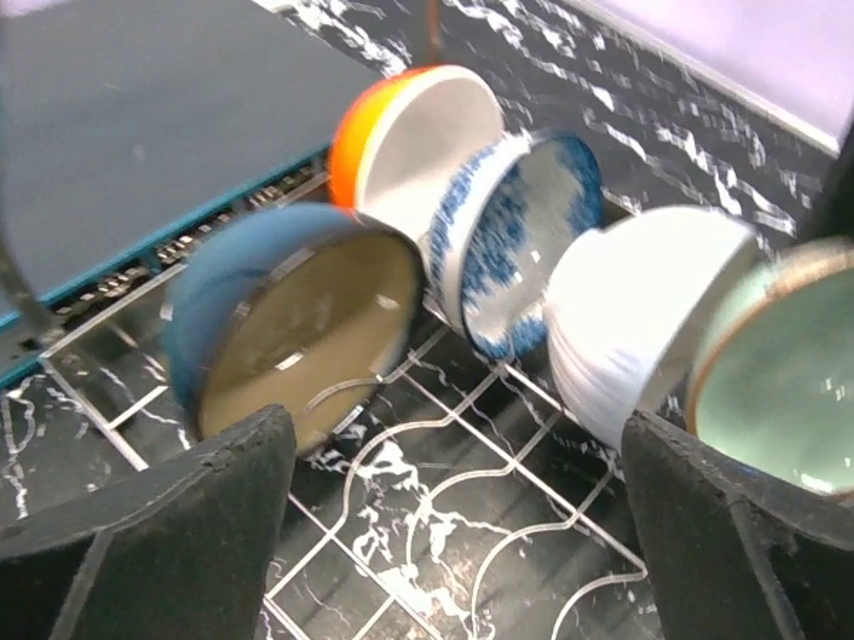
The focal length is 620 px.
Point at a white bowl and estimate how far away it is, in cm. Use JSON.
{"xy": [643, 278], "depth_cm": 25.4}
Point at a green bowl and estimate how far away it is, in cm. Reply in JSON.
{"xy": [840, 421], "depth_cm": 25.5}
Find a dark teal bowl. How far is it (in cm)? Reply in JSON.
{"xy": [294, 298], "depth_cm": 27.0}
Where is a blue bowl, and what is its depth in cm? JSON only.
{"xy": [521, 203], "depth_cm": 35.4}
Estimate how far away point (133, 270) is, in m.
0.36
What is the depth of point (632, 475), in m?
0.14
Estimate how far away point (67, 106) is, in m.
0.43
